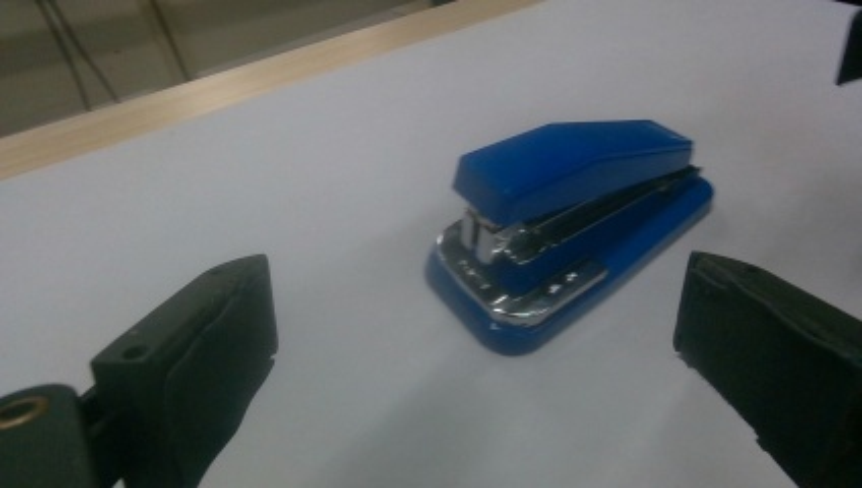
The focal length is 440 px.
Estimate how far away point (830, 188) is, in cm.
21.2
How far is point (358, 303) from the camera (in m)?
0.171
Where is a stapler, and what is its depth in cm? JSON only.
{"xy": [582, 192], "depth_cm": 14.7}
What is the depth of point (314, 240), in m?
0.195
